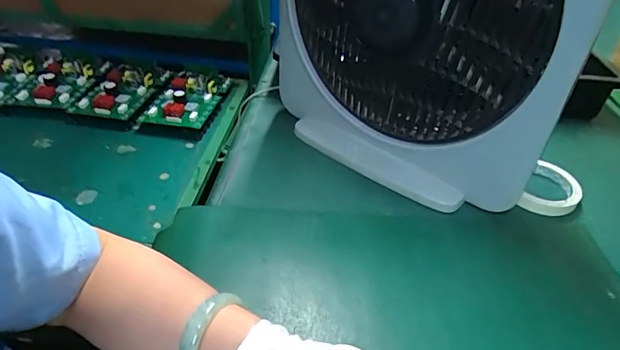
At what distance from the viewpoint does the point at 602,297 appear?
43.5 cm

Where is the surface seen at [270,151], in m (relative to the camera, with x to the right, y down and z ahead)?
(-0.055, -0.034, 0.611)

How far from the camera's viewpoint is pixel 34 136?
79.2cm

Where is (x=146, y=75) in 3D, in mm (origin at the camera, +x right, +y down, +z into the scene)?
(-333, -202, 884)

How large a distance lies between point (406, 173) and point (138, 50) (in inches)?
27.28

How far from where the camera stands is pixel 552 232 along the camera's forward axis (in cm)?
51.1

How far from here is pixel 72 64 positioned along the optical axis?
0.91 metres

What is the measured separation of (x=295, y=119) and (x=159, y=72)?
1.408ft

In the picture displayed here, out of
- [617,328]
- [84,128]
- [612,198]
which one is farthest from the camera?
[84,128]

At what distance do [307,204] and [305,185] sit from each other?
0.04 metres

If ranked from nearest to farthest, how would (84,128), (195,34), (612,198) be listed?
(612,198) < (84,128) < (195,34)

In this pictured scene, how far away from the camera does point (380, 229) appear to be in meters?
0.50

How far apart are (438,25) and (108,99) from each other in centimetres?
64.3

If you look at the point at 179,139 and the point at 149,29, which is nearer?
the point at 179,139

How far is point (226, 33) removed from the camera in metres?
0.88

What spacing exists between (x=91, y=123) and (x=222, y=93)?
258 millimetres

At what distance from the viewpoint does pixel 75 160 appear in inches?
30.04

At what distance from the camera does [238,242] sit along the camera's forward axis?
47.2cm

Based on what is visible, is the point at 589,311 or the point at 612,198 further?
the point at 612,198

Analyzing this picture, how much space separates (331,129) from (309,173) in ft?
0.28

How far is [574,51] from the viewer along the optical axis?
1.296ft

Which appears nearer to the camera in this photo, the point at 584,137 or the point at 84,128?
the point at 584,137

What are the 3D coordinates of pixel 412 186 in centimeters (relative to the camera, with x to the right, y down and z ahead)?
(12.8, 1.5, 54.4)
